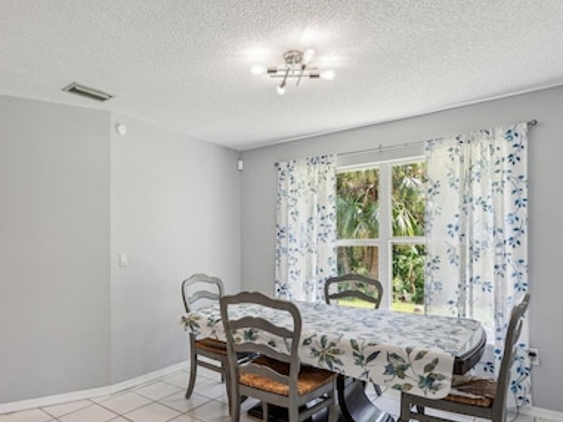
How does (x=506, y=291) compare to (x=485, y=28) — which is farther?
(x=506, y=291)

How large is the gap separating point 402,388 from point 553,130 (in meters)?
2.28

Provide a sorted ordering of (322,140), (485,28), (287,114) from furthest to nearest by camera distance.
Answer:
(322,140) → (287,114) → (485,28)

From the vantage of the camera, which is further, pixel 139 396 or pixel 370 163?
pixel 370 163

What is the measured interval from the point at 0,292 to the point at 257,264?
8.72 feet

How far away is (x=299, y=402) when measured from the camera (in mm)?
2145

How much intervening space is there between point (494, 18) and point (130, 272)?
304cm

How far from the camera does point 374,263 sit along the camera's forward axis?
3953 millimetres

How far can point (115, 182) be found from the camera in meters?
3.25

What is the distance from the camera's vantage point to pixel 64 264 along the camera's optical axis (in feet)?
9.55

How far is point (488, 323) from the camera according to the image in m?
3.25

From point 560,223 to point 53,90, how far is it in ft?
12.5

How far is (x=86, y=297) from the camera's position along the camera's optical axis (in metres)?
2.99

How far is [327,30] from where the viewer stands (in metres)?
2.24

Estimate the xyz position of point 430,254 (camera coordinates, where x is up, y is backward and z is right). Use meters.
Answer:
(-0.39, -3.52, 1.22)

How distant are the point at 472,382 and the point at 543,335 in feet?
3.41

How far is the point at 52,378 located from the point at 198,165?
8.20ft

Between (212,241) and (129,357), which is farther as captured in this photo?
(212,241)

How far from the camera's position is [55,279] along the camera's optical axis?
2.86 meters

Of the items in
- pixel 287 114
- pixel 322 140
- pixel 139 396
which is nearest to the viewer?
pixel 139 396

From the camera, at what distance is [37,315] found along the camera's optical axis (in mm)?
2746

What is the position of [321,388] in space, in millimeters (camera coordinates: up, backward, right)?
(-1076, -2325, 225)

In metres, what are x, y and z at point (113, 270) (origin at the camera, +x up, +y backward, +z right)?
(-0.52, -3.15, -1.46)
